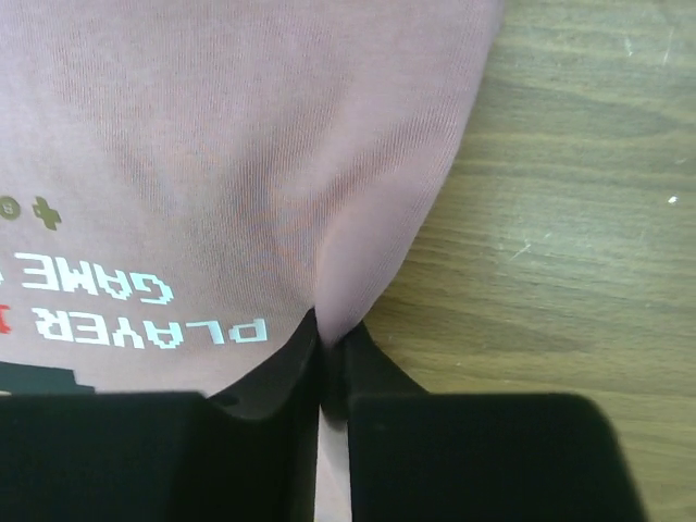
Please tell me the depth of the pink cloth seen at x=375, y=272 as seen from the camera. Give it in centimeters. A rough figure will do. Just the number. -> 13
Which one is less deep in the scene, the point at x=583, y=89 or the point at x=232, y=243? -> point at x=583, y=89
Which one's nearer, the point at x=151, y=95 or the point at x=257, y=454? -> point at x=257, y=454
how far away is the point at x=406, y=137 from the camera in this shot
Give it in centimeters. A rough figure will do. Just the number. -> 12
